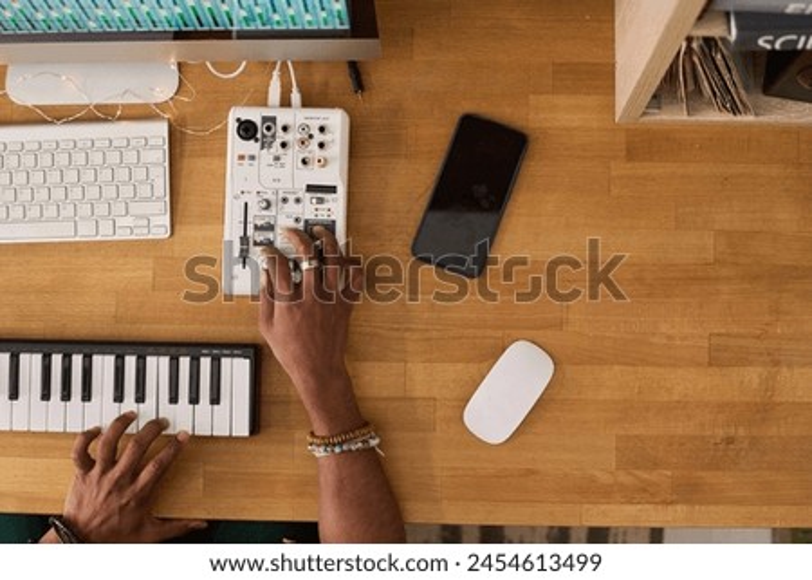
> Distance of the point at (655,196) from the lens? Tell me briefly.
Approximately 1.33 metres.
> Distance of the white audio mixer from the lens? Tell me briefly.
Approximately 1.34 metres.
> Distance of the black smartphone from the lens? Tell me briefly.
Approximately 1.34 metres.
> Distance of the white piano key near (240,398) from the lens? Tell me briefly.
Approximately 1.33 metres.
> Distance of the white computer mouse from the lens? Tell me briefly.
Approximately 1.33 metres.
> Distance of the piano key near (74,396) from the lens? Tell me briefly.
Approximately 1.36 metres.
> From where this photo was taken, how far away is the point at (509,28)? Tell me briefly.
The camera is 1.34 metres from the point at (509,28).
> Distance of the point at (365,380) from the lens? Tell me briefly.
1.34 metres from the camera.
